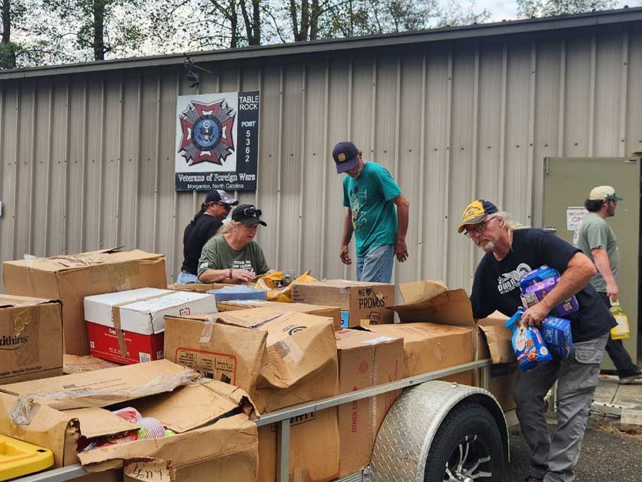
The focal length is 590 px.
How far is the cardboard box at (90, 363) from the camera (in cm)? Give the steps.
Endpoints: (62, 365), (118, 365)
Actual size ≈ 23.2 cm
Size in the image = 118 − 62 = 56 px
Depth = focal length × actual size ÷ size in the image = 590 × 23.2 ÷ 56 = 244.4 cm
